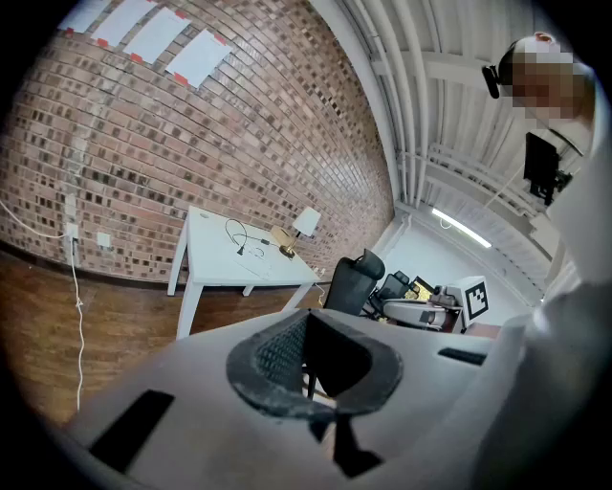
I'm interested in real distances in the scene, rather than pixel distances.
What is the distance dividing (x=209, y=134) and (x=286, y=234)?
88.7 centimetres

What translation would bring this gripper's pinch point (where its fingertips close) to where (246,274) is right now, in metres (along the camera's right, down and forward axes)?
(-0.262, 0.091, 0.461)

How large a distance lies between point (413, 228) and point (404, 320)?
413.7cm

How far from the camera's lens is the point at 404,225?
133.06 inches

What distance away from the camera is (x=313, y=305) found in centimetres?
208.4

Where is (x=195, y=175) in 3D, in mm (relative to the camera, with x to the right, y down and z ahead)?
(-642, -372, 672)

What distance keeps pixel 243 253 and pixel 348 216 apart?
1.693 metres

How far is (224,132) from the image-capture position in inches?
25.15

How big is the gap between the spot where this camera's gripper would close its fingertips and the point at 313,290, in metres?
2.523

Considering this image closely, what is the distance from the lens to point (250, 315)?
49.87 inches

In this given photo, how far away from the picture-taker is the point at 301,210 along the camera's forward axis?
4.539ft

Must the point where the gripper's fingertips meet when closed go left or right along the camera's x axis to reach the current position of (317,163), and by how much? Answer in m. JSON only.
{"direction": "right", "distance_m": 0.091}

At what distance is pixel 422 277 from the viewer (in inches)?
119.03

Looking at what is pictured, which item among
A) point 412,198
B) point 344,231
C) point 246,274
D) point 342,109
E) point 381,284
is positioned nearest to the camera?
point 246,274

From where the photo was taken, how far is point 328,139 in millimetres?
1091

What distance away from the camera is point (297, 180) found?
1158 mm

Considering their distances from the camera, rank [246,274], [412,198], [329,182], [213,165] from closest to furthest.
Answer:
[246,274] < [213,165] < [329,182] < [412,198]

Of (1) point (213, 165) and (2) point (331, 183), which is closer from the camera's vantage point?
(1) point (213, 165)

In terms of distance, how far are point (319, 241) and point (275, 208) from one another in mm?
902

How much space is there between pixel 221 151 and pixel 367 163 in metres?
1.635

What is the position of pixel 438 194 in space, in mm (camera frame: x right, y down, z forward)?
(2872, -986, 2423)

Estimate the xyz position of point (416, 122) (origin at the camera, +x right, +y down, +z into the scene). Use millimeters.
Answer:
(1286, -1373, 1161)

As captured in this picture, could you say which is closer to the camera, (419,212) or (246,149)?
(246,149)

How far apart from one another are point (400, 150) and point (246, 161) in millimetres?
2562

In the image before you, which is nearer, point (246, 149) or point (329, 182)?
point (246, 149)

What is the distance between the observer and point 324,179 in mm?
1340

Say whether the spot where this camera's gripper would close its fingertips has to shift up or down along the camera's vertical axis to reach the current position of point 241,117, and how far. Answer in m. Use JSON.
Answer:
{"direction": "up", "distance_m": 0.762}
